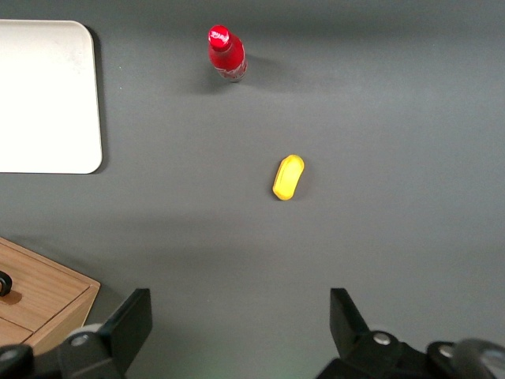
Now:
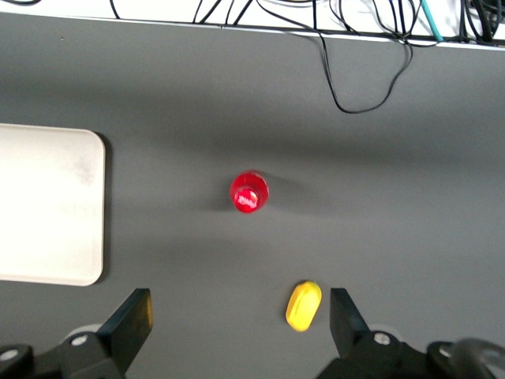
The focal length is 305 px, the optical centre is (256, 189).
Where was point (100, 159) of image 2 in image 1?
[89, 50]
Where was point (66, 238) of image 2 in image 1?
[66, 131]
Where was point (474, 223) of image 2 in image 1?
[447, 93]
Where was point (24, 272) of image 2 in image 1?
[30, 166]
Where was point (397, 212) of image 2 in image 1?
[372, 86]
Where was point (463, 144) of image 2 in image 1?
[434, 12]
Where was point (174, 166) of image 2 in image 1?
[159, 53]
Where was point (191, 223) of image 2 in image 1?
[179, 108]
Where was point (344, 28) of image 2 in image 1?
out of view
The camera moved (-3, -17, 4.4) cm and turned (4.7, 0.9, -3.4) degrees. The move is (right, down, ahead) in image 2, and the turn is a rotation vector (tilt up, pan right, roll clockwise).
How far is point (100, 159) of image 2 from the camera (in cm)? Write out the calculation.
In image 1: (89, 50)
Lens distortion: small
Without the rotation = (89, 50) rotated by (-4.7, -0.9, 3.4) degrees = (96, 69)
Disparity in y = 69 - 159 = -90 px
Pixels from centre = 69 - 189 = -120 px
Depth = (focal length * move down - pixels from centre * move ahead) / disparity = (305 * (-17) - (-120) * 4.4) / (-90) = (-5185 - (-528)) / (-90) = -4657 / (-90) = 51.7 cm
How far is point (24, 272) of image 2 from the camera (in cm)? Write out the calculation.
In image 1: (30, 166)
Lens distortion: small
Without the rotation = (30, 166) rotated by (-4.7, -0.9, 3.4) degrees = (25, 177)
Disparity in y = 177 - 272 = -95 px
Pixels from centre = 177 - 189 = -12 px
Depth = (focal length * move down - pixels from centre * move ahead) / disparity = (305 * (-17) - (-12) * 4.4) / (-95) = (-5185 - (-52.8)) / (-95) = -5132.2 / (-95) = 54.0 cm
